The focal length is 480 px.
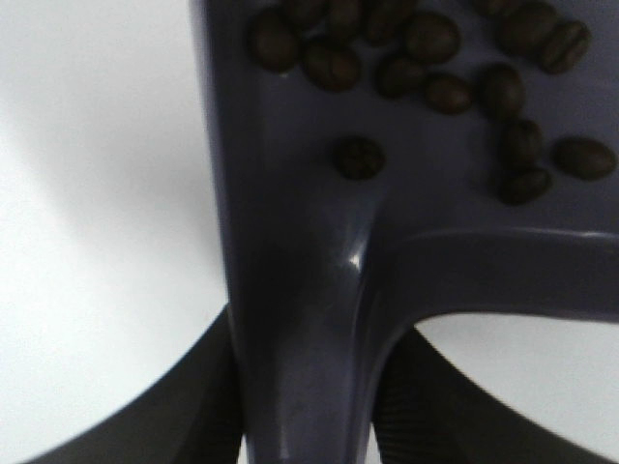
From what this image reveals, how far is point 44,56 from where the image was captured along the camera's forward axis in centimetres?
10.8

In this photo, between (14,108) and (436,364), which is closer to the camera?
(436,364)

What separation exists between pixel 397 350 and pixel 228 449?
0.125ft

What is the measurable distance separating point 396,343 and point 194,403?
0.04 metres

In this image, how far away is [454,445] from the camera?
0.06 meters

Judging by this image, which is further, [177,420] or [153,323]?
[153,323]

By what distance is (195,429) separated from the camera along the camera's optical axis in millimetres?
67

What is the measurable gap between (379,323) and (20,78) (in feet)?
0.33

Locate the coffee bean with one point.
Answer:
(448, 94)

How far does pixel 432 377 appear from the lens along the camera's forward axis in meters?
0.08

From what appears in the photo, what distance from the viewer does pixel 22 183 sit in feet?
0.43

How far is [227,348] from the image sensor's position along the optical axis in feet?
0.30

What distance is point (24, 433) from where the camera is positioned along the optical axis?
215mm

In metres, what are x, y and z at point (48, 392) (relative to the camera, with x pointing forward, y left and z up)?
(0.191, 0.103, -0.072)

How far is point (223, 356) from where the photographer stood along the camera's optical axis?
0.296ft

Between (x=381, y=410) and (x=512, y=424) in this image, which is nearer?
(x=512, y=424)

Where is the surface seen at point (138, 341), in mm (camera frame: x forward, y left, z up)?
(163, 57, -44)
